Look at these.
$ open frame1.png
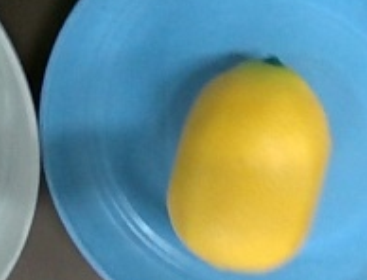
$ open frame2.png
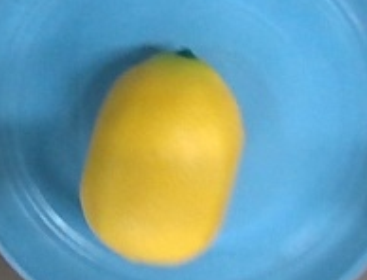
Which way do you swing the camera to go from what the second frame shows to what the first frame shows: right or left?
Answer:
Left.
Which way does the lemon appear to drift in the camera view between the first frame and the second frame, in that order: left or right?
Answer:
Left.
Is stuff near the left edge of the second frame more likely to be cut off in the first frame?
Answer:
No.
